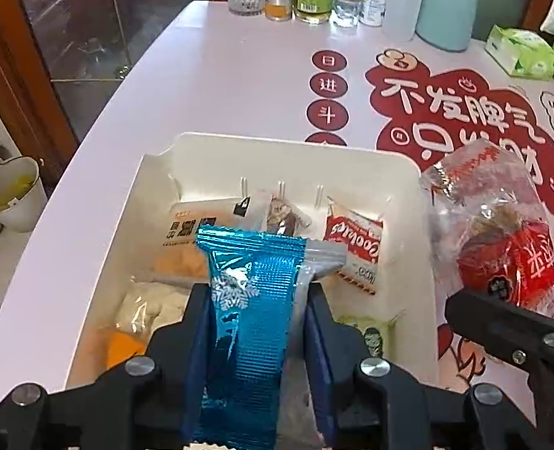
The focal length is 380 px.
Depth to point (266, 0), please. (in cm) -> Somewhere near 61.1 cm.
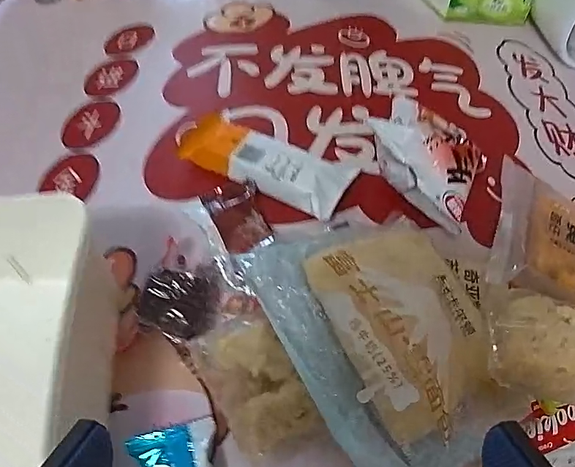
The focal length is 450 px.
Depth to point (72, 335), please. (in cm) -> Somewhere near 18.4 cm.
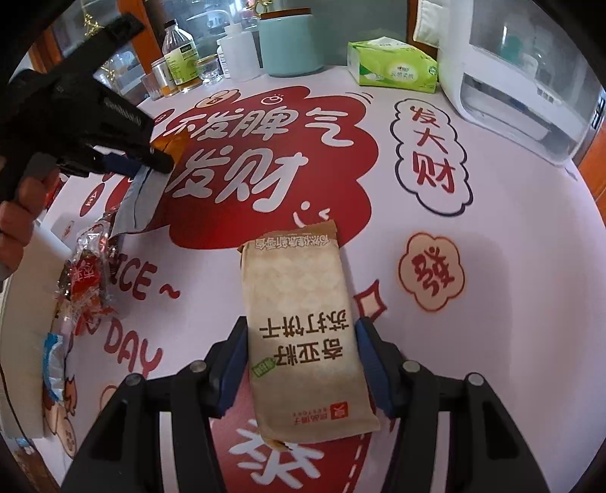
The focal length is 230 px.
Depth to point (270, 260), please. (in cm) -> Somewhere near 13.1 cm.
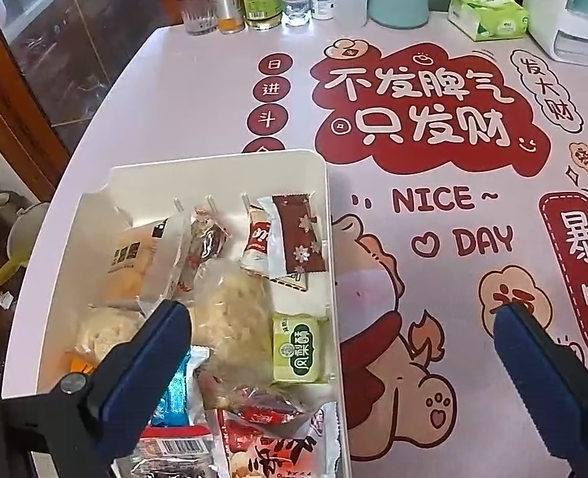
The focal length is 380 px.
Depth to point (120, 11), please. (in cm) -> Somewhere near 69.5 cm.
